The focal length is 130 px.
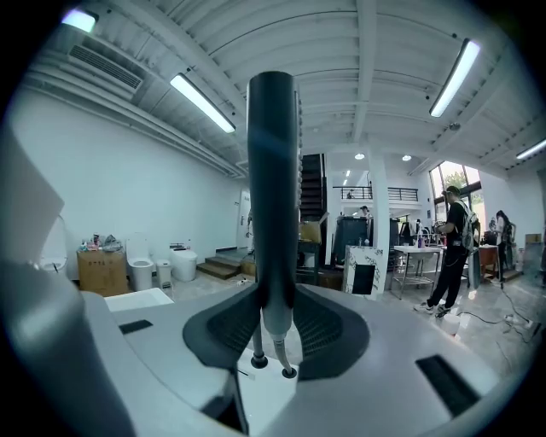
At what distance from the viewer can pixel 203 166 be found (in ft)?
10.360

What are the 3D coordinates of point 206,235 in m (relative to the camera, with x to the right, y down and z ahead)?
(-1.898, 0.495, 3.322)

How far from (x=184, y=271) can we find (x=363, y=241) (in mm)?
3433

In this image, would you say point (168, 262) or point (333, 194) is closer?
point (168, 262)

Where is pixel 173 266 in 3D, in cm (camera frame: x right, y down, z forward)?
(-202.7, 97.7, 212.0)

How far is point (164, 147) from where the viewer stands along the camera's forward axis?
6.966ft

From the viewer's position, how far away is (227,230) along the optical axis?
411.0 centimetres

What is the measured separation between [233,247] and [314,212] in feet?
9.860

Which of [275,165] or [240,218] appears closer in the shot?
[275,165]

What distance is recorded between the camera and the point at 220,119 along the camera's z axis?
5.763 ft

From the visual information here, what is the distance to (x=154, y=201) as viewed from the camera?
2.078 m

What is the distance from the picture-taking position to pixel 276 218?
0.072 metres

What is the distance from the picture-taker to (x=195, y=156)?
2725 mm

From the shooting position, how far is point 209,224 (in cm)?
343.4

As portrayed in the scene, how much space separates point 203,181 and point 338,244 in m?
3.687

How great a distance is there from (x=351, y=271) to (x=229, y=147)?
3.822m

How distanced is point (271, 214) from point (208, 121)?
3.191m

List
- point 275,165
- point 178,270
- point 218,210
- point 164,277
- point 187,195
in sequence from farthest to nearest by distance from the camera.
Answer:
point 218,210, point 187,195, point 178,270, point 164,277, point 275,165

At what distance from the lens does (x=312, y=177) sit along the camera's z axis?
350.9cm

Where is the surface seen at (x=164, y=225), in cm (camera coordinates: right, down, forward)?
(-236.8, 16.3, 228.0)

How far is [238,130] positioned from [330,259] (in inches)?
133.41

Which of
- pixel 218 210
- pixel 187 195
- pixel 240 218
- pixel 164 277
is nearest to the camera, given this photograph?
pixel 164 277

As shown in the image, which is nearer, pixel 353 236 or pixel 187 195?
pixel 353 236
